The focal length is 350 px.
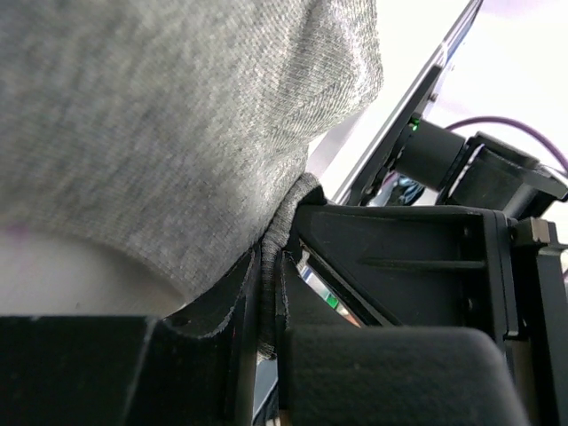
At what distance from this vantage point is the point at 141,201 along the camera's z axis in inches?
3.15

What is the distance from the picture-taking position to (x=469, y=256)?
0.145m

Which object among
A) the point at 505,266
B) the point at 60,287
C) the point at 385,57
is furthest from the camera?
the point at 385,57

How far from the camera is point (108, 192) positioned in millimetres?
70

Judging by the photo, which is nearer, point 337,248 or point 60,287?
point 60,287

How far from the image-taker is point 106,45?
0.178 feet

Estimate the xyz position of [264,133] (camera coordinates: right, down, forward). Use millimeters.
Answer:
(-6, -25, 107)

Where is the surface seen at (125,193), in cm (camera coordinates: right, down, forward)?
(-3.4, -0.5, 7.5)

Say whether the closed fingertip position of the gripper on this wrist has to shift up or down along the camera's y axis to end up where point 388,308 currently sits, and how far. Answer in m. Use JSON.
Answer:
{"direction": "down", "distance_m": 0.020}

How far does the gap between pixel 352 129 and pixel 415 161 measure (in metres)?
0.157

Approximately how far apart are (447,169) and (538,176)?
0.244 ft

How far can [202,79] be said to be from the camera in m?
0.077

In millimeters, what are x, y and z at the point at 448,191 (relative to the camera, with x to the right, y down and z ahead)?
(171, -25, 355)

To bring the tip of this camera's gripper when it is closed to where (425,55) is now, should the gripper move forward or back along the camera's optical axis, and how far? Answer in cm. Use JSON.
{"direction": "forward", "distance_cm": 17.4}

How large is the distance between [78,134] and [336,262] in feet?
0.366

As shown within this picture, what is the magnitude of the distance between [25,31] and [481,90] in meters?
0.686

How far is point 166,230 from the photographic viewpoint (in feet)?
0.303

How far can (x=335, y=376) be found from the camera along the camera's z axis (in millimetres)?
31

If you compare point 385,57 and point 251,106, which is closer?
point 251,106

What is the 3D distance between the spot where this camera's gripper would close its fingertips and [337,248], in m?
0.030

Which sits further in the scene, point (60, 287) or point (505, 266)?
point (505, 266)

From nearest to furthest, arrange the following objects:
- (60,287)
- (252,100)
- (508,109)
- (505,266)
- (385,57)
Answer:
1. (60,287)
2. (252,100)
3. (505,266)
4. (385,57)
5. (508,109)

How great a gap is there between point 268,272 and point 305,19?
0.089 m

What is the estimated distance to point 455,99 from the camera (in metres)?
0.630

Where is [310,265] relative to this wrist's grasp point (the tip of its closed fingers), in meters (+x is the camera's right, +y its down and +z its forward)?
(0.019, 0.006, 0.016)

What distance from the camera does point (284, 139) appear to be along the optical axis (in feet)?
0.377
